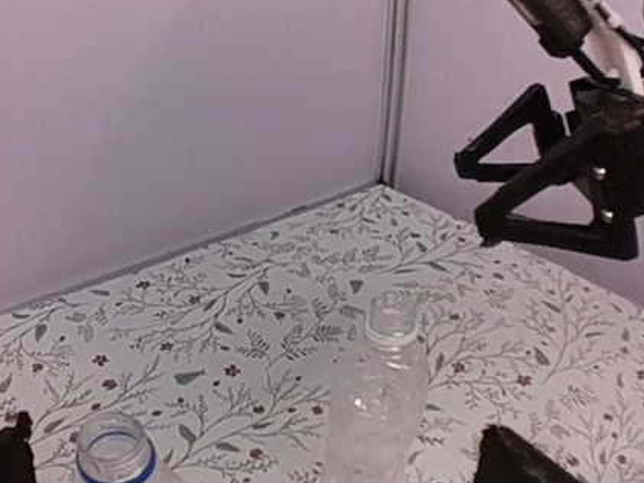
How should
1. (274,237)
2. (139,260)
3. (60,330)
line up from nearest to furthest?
(60,330), (139,260), (274,237)

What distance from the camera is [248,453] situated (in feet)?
1.43

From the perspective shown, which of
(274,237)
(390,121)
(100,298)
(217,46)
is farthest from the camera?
(390,121)

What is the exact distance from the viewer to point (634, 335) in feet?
1.97

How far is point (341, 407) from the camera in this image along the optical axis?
314 millimetres

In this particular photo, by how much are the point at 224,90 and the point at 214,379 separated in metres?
0.39

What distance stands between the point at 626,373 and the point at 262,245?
51.9 centimetres

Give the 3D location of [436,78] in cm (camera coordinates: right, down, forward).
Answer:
(20.7, -28.2, 87.5)

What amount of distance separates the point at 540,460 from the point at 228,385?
1.494 feet

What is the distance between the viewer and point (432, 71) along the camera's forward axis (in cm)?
87.6

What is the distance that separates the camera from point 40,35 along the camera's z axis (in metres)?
0.48

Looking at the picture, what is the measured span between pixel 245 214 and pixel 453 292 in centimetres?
34.1

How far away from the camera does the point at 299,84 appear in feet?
2.56

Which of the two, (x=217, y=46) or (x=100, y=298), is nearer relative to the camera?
(x=100, y=298)

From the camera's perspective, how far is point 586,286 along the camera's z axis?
2.299ft

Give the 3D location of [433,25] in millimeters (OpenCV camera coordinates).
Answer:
(202, -370, 841)

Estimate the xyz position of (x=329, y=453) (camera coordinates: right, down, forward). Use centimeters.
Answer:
(0.8, 14.7, 34.4)

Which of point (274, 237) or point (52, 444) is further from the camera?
point (274, 237)

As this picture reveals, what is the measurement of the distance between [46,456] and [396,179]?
0.81 meters

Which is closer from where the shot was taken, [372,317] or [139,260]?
[372,317]

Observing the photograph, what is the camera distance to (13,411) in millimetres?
431

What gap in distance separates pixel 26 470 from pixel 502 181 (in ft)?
1.01

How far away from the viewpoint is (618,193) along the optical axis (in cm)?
20.9
